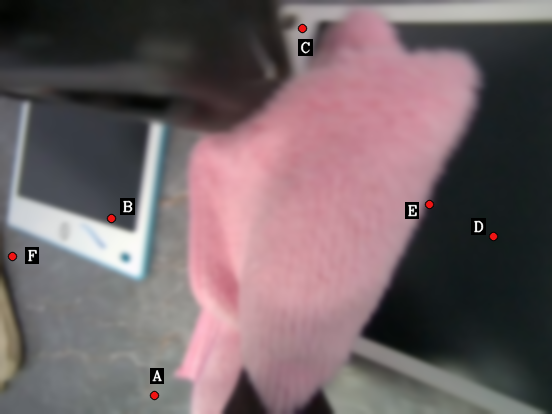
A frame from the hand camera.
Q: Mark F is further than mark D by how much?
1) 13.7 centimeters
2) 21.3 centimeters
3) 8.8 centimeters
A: 1)
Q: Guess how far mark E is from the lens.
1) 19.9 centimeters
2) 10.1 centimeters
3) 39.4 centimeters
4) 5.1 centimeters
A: 2)
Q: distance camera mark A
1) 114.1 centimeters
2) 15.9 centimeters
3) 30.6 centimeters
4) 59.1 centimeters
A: 2)
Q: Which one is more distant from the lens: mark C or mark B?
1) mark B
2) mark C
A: 1)
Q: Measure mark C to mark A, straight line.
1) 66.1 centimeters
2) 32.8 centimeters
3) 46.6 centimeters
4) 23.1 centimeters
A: 4)
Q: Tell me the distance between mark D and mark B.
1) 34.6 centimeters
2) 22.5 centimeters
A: 2)
